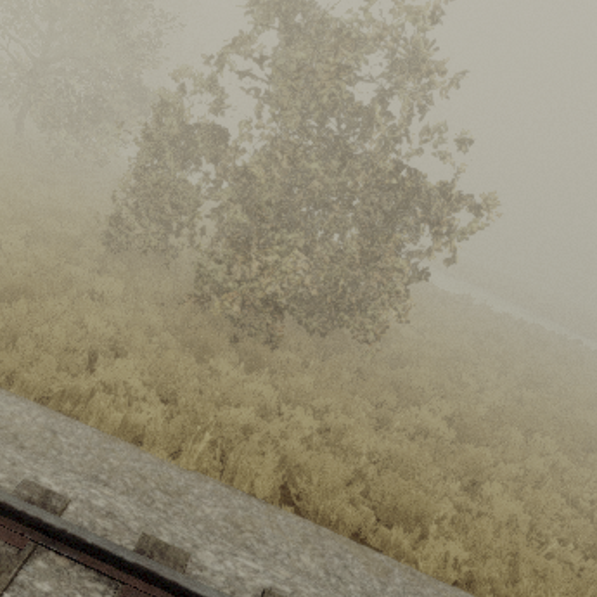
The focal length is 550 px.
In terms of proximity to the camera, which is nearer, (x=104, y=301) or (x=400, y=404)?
(x=104, y=301)

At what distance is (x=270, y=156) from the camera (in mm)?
10499

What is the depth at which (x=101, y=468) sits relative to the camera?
194 inches

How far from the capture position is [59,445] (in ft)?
16.2

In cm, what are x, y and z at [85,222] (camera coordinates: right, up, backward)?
(-543, 193, -1349)

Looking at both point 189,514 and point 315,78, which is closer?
point 189,514

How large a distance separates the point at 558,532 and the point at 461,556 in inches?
113

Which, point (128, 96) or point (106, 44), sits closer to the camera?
point (106, 44)

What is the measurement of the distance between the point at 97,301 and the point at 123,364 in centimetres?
294

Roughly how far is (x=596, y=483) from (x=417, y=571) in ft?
22.2

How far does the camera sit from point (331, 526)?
20.5 ft

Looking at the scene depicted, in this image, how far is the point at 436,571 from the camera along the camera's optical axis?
6.33 meters

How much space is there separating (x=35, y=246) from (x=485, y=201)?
8731 mm

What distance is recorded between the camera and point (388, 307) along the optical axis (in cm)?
1201

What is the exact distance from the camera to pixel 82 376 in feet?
21.5

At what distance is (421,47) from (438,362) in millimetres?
8212

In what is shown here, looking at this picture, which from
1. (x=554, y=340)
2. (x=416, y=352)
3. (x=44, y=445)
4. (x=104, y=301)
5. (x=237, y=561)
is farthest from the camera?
(x=554, y=340)

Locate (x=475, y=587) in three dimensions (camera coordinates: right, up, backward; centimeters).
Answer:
(195, -330, -656)

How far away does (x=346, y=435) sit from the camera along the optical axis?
8.06 meters

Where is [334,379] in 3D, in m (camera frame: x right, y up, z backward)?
(0.64, -1.62, -11.06)

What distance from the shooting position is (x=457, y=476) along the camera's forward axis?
8.92m

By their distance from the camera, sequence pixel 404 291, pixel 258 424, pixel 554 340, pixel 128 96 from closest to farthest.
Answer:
pixel 258 424
pixel 404 291
pixel 128 96
pixel 554 340

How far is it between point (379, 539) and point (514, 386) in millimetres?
10558
